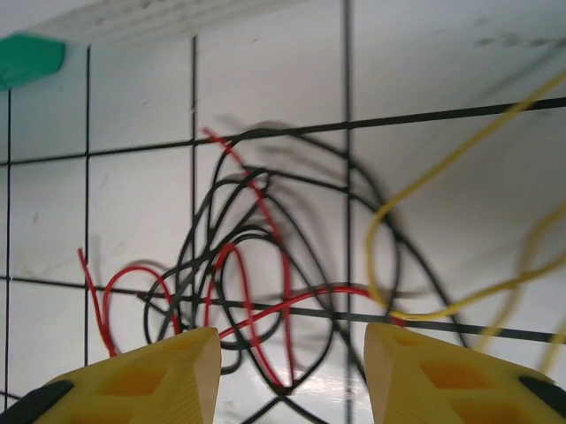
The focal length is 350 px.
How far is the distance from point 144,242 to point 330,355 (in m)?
0.14

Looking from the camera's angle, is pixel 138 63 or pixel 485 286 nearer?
pixel 485 286

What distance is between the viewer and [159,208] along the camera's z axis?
233 mm

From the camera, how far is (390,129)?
0.572 feet

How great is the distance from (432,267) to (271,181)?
0.10 m

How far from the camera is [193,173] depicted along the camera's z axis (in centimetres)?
22.3

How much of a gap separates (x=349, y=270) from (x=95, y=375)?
0.14 meters

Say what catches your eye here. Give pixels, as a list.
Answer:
- cables (256, 292)

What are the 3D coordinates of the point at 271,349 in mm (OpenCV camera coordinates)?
(-7, 76, 199)

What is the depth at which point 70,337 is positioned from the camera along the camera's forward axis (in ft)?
0.88

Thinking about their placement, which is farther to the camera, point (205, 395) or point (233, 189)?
point (233, 189)

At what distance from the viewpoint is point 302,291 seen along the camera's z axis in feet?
0.63

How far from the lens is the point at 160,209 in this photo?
9.17 inches

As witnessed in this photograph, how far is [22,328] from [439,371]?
0.34 metres

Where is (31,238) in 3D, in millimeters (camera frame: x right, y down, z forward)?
(-210, 19, 289)

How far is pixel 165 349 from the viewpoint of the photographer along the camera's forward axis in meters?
0.08

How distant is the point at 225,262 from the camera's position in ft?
0.69

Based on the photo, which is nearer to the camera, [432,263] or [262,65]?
[432,263]
